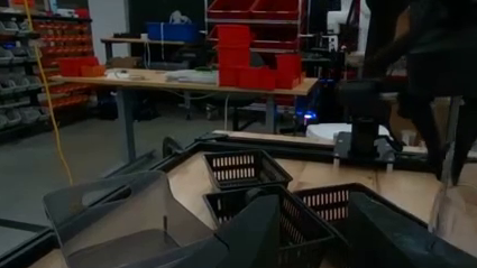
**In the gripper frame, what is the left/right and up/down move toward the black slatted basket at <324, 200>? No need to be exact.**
Right 4 cm, down 18 cm.

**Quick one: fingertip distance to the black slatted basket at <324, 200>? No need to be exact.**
Around 39 cm.

